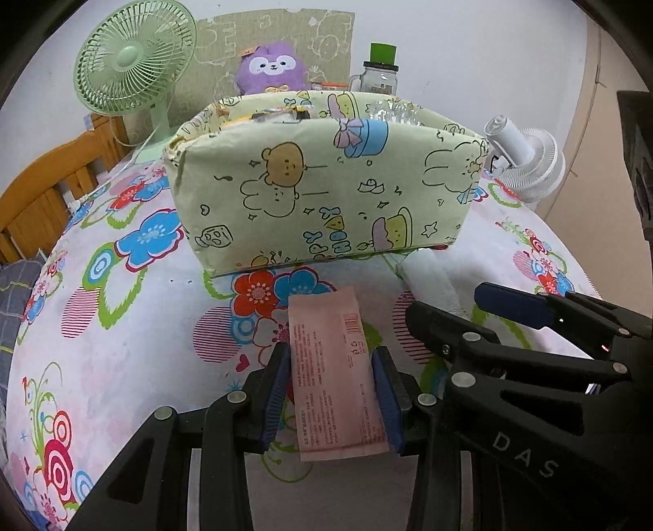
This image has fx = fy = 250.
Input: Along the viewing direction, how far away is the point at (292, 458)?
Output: 10.0 centimeters.
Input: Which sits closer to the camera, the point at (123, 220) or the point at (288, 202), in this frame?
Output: The point at (288, 202).
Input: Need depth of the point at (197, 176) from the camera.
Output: 10.0 centimeters.
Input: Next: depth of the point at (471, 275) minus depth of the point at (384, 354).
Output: 7.2 centimeters.
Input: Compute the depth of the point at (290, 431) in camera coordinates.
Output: 10.9 centimeters.
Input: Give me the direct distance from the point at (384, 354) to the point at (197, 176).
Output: 12.1 centimeters.
